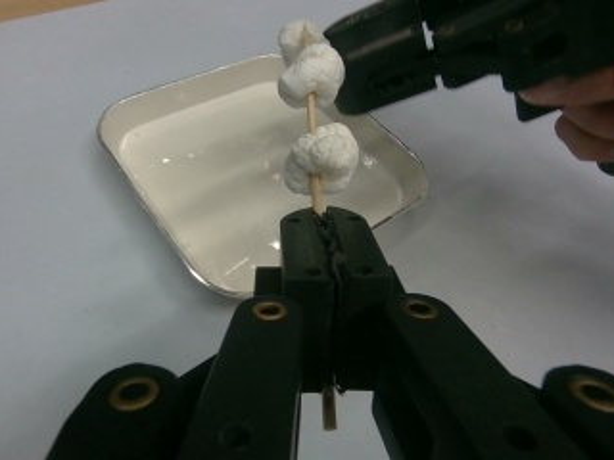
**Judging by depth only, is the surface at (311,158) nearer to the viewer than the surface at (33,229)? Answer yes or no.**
Yes.

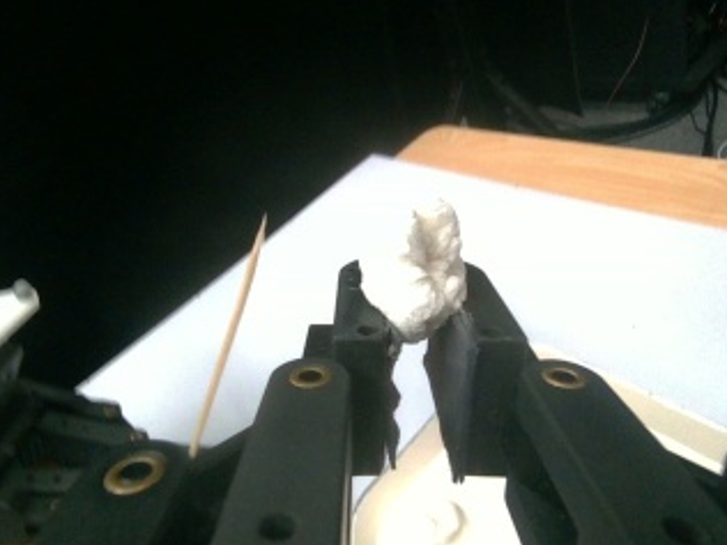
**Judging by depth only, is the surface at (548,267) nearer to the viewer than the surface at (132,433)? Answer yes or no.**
No.

